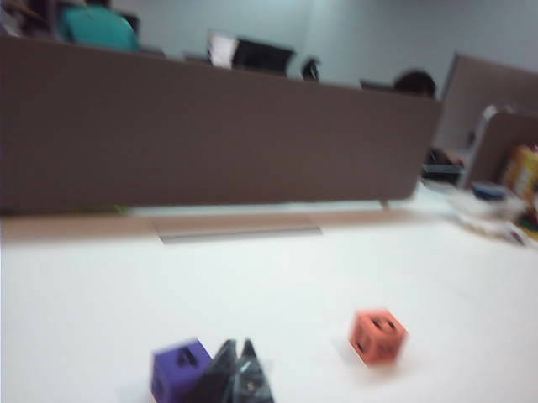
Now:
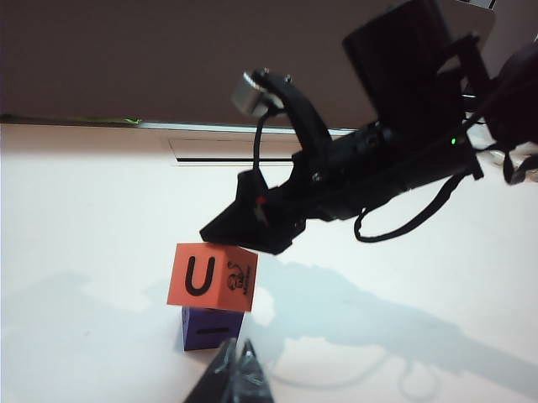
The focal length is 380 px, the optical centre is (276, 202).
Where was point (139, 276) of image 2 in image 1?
[121, 351]
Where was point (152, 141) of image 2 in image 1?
[140, 226]
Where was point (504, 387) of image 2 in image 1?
out of view
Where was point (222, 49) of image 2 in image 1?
[204, 143]
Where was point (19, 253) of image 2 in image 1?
[12, 333]
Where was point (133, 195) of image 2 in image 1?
[120, 276]
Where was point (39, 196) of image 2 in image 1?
[33, 280]
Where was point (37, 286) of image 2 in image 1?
[27, 363]
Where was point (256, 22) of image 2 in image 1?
[233, 120]
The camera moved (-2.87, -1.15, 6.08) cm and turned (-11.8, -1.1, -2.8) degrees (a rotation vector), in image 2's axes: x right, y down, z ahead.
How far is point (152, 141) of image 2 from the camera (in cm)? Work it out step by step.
Same point in image 1: (140, 226)
Lens distortion: small
Without the rotation = (140, 226) rotated by (11.8, 1.1, 2.8) degrees = (148, 141)
Shift in x = 148 − 152 = -4 px, too small to triangulate
Estimated depth ≈ 71.5 cm
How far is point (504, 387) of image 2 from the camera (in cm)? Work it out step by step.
Same point in image 1: out of view, so can't triangulate
Estimated depth ≈ 41.2 cm
